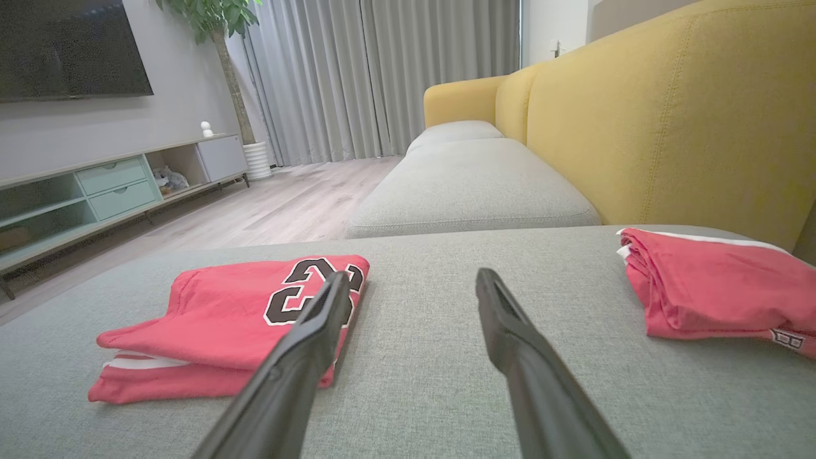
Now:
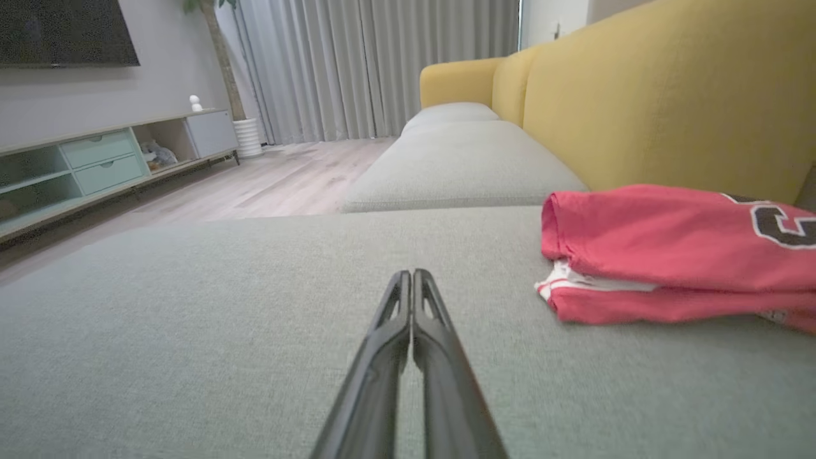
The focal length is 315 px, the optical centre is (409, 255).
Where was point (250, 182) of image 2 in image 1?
[259, 204]
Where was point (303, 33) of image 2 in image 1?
[309, 59]
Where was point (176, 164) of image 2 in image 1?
[187, 188]
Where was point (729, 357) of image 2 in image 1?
[744, 396]
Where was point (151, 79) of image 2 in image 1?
[164, 107]
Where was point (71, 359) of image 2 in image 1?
[73, 399]
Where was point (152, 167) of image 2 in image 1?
[164, 192]
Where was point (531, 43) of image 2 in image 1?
[532, 61]
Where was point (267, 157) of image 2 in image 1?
[276, 178]
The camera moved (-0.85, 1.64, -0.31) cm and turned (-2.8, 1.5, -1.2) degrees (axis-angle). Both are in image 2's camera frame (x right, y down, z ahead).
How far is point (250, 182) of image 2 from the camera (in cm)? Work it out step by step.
Same point in image 1: (259, 204)
Lens distortion: small
With the camera's turn undone = (259, 204) rotated by (2.8, -1.5, 1.2) degrees = (249, 184)
Shift in y = 184 - 182 = 2 px, too small to triangulate
Depth ≈ 229.3 cm
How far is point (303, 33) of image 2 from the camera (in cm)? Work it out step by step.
Same point in image 1: (309, 59)
Lens distortion: small
With the camera's turn undone = (309, 59) rotated by (2.8, -1.5, 1.2) degrees = (301, 33)
Shift in x = 301 - 303 = -2 px, too small to triangulate
Depth ≈ 325.0 cm
